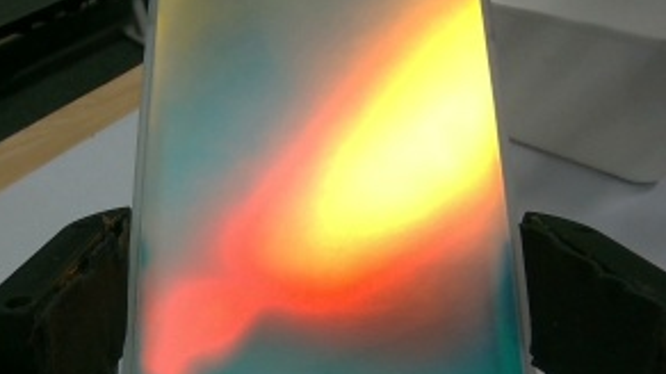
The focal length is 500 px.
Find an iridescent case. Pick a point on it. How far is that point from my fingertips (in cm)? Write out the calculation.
Where the fingertips would meet: pixel (320, 257), depth ≈ 11.4 cm
Iridescent case: pixel (327, 359), depth ≈ 8.1 cm
Ahead = object depth - fingertip depth = 8.1 - 11.4 = -3.3 cm
Right of the fingertips ≈ -0.2 cm
Down from the fingertips ≈ 1.5 cm
Straight-line distance = √(ahead² + right² + down²) = √((-3.3)² + (-0.2)² + 1.5²) = 3.6 cm
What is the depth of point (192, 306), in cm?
8.2
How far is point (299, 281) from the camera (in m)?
0.084
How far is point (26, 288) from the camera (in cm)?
6.7
